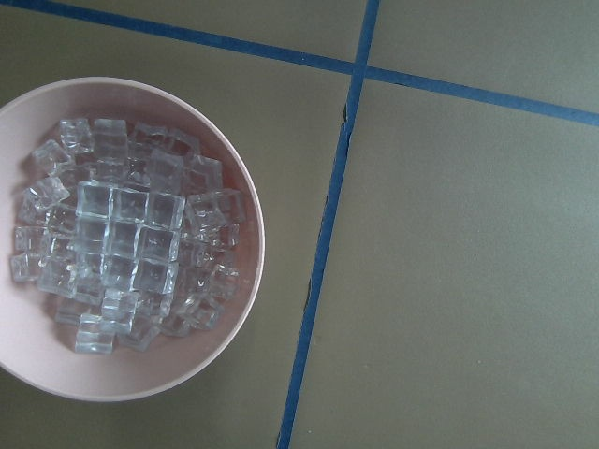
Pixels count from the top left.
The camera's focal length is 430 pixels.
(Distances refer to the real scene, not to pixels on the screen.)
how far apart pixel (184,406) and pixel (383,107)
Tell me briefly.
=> Measured point to point, pixel (184,406) and pixel (383,107) are 30.5cm apart.
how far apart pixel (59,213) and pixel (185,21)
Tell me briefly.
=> Measured point to point, pixel (59,213) and pixel (185,21) are 18.2cm apart.
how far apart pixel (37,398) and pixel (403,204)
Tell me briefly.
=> Measured point to point, pixel (37,398) and pixel (403,204) are 35.2cm apart.
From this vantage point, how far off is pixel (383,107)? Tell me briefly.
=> The camera sees pixel (383,107) at a depth of 36.0cm.
